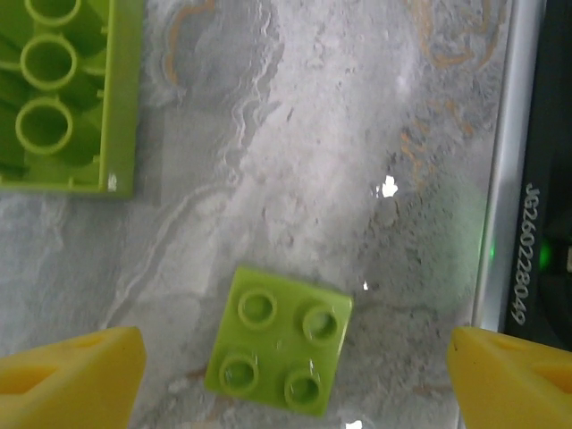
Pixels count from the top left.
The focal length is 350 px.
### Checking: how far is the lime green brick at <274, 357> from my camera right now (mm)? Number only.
87

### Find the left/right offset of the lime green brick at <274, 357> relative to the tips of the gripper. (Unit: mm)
left: 5

